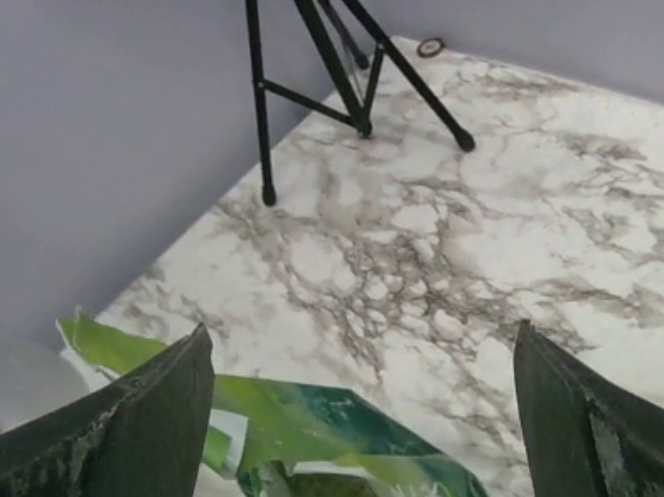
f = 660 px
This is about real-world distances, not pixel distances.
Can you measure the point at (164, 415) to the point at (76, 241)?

747 mm

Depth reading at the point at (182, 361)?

130 mm

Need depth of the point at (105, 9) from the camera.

726 mm

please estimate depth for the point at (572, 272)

611 mm

